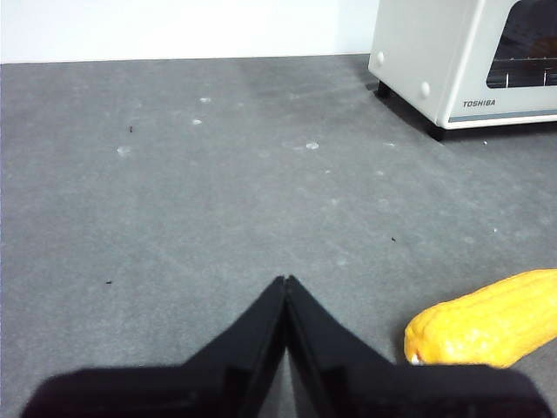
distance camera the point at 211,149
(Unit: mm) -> 437 millimeters
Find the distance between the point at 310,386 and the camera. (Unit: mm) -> 83 millimeters
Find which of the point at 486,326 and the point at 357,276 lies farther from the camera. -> the point at 357,276
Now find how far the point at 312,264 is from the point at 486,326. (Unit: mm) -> 127 millimeters
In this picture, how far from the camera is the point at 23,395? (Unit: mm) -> 211 millimeters
